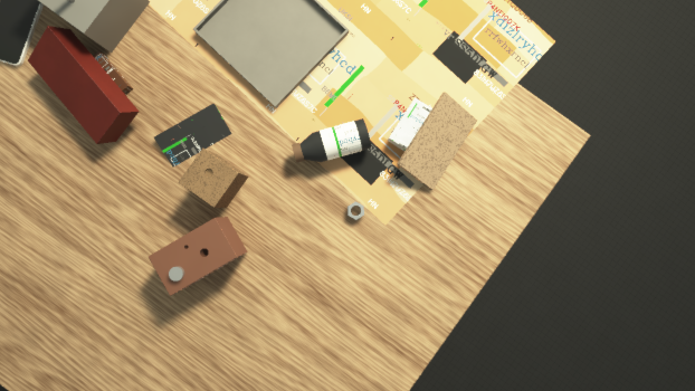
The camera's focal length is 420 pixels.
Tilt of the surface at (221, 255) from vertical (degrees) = 90
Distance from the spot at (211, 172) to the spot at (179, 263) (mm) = 140
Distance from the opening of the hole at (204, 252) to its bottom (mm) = 16
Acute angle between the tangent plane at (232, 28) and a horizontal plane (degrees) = 0
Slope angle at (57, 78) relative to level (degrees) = 24
